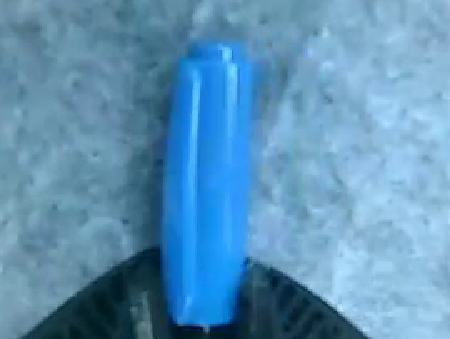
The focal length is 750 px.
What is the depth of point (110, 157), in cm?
11.7
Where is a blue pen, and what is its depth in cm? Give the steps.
Pixel: (204, 156)
Edges: (165, 289), (238, 292)
Span in the image = √((238 - 165)² + (292 - 289)²) = 73 px
True span ≈ 1.1 cm
Depth = focal length × true span / span in the image = 750 × 1.1 / 73 = 11.3 cm
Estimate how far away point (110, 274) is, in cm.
11.3
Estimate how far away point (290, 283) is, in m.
0.113
